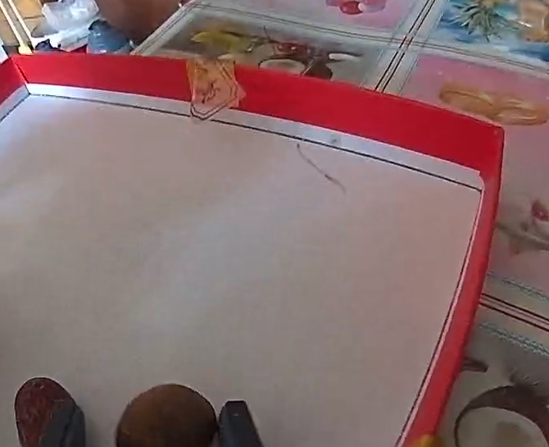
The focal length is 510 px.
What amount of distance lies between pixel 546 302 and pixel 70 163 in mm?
199

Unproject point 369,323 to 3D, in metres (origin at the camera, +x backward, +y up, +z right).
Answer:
(-0.146, -0.028, 0.029)

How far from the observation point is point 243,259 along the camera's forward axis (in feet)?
0.547

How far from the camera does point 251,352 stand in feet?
0.469

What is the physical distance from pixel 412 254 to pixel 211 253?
0.067 metres

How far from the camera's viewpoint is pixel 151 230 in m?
0.180

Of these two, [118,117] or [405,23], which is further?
[405,23]

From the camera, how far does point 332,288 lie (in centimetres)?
15.5

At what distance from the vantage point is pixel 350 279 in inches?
6.19

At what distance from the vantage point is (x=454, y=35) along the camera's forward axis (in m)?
0.259

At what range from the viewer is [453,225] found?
16.7 centimetres

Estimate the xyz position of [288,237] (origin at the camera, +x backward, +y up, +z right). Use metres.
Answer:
(-0.171, -0.005, 0.005)

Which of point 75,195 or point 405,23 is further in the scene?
point 405,23

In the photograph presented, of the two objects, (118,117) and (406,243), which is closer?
(406,243)

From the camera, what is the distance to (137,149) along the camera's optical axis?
213 mm

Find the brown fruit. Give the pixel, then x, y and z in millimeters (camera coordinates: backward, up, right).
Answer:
[166,431], at (-109, -48, -24)

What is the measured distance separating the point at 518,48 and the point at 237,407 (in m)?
0.240

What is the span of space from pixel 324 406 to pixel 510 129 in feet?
0.479
